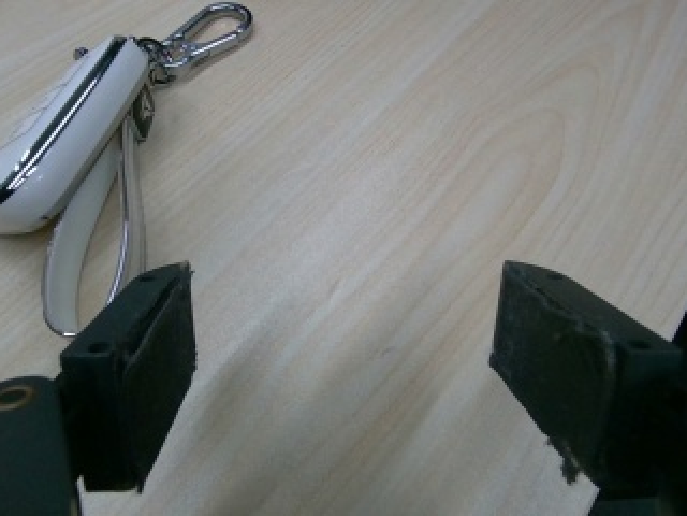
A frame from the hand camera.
Q: Camera-to-pixel <250, 220> range?
A) 0.299 m
B) 1.335 m
C) 0.141 m
D) 0.632 m
A: C
Q: Range to pixel <612, 428>?
A) 0.069 m
B) 0.100 m
A: A
Q: Need depth of pixel <625, 310> from the camera.
A) 0.515 m
B) 0.265 m
C) 0.998 m
D) 0.137 m
A: D
Q: Relative to the camera, is pixel <119, 454> nearer than pixel <512, 160>?
A) Yes
B) No
A: A
Q: Please report the distance between the lens and pixel <591, 84>.
A) 0.105 m
B) 0.178 m
A: B
Q: How far is pixel <612, 428> from pixel <625, 310>?
A) 0.080 m
B) 0.123 m
A: A
Q: What's the depth to pixel <512, 284>?
A) 0.290 m
B) 0.513 m
C) 0.093 m
D) 0.164 m
A: C
